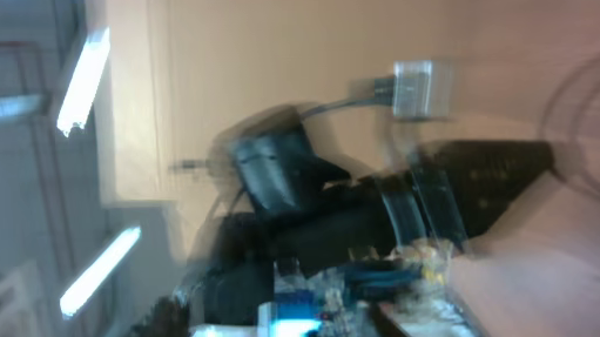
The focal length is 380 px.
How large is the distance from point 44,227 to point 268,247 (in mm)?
3649

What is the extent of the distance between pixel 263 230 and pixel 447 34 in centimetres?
79.0

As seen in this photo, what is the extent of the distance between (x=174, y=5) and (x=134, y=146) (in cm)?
33.5

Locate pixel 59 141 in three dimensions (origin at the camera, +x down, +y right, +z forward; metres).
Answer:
(-0.227, -2.019, 3.069)

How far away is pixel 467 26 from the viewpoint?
2.690ft

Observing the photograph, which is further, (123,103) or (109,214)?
(109,214)

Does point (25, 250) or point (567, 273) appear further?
point (25, 250)

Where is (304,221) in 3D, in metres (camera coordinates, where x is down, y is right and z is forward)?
(0.037, 0.003, 0.266)

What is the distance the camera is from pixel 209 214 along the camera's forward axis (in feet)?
3.035

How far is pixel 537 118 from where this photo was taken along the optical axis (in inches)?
23.93

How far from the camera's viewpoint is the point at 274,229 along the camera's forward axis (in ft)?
0.881

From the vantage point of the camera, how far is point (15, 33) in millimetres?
2755

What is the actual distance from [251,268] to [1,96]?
3.346 m

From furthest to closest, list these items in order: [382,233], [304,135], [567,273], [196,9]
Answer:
[196,9]
[567,273]
[382,233]
[304,135]

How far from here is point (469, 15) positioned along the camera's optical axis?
0.814m

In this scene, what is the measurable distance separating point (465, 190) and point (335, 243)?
0.092 metres

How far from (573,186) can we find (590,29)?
202 mm

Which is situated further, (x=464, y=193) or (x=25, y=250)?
(x=25, y=250)

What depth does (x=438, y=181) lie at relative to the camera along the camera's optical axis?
0.254m

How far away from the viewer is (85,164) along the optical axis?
3.161 m

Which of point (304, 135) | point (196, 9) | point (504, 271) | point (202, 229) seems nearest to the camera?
point (304, 135)

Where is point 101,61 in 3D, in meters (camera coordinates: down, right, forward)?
(-0.246, -0.457, 0.852)

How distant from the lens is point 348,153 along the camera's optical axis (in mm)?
919
